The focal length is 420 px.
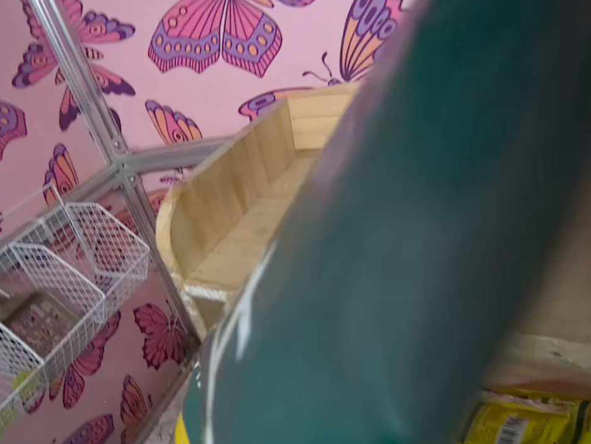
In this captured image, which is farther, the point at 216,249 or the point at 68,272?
the point at 68,272

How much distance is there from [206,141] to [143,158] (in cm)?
13.7

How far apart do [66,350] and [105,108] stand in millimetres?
401

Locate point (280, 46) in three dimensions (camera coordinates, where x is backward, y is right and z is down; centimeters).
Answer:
(-56.0, -2.3, -21.1)

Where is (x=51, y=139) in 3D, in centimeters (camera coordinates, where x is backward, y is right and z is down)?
(-64.5, -39.5, -12.3)

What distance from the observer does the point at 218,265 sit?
29.3 cm

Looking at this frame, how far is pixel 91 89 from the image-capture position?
69.0 cm

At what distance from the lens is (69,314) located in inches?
21.34

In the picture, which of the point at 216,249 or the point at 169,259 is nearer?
the point at 169,259

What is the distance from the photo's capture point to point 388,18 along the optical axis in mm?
505

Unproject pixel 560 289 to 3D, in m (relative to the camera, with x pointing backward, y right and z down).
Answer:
(-0.199, 0.116, 0.029)

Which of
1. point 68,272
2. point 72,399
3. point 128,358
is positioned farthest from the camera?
point 128,358

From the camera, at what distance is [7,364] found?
49.9 centimetres

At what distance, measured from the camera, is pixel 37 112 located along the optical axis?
0.63m

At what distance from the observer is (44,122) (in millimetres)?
636

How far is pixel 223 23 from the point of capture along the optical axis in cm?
57.2

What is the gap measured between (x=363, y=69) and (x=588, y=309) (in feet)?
1.35

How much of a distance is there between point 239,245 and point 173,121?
17.29 inches

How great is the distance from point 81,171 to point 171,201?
502 mm

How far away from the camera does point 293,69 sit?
569 millimetres

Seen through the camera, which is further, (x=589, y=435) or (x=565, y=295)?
(x=589, y=435)

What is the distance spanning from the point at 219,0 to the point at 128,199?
369 millimetres

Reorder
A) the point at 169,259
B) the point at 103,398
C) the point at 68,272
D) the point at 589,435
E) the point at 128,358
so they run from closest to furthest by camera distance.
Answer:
the point at 169,259, the point at 589,435, the point at 68,272, the point at 103,398, the point at 128,358
